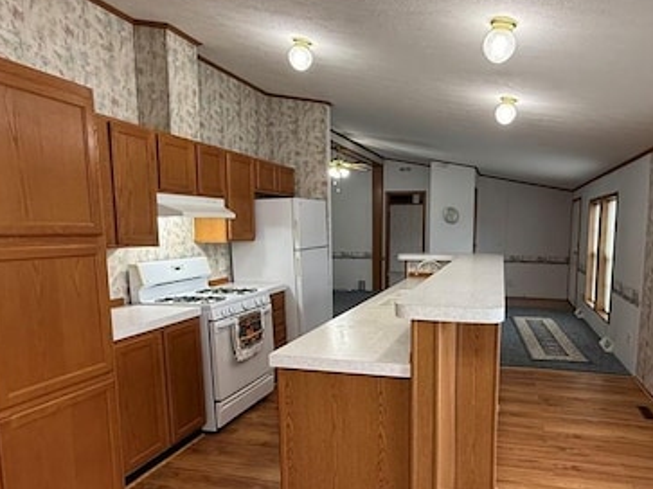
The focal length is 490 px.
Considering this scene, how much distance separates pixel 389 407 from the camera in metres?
1.91

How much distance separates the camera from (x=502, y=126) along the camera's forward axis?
445 cm

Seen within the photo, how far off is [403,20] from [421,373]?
1.67 m

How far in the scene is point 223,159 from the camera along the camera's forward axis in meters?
4.11

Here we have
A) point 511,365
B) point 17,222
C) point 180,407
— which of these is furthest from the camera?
point 511,365

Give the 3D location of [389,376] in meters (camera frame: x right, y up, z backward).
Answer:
(0.26, -0.53, -1.89)

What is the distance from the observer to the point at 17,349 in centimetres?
211

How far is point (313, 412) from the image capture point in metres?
2.02

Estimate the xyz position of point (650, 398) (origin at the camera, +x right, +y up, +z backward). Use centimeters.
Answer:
(277, -131, -370)

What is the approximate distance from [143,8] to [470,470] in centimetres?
334

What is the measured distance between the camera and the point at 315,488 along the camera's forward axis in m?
2.05

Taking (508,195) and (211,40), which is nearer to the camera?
(211,40)

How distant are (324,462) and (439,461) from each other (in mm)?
507

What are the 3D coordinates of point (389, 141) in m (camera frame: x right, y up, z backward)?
(0.93, 1.41, -6.89)

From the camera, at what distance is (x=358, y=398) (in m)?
1.95

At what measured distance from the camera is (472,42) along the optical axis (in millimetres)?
2457

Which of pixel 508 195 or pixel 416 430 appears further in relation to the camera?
pixel 508 195

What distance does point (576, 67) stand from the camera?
2472 millimetres

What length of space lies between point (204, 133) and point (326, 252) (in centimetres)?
170

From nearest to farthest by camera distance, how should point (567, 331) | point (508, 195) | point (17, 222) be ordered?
1. point (17, 222)
2. point (567, 331)
3. point (508, 195)

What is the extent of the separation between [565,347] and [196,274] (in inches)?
166

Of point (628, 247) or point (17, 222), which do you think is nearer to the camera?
point (17, 222)

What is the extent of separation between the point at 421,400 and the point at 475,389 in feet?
2.51
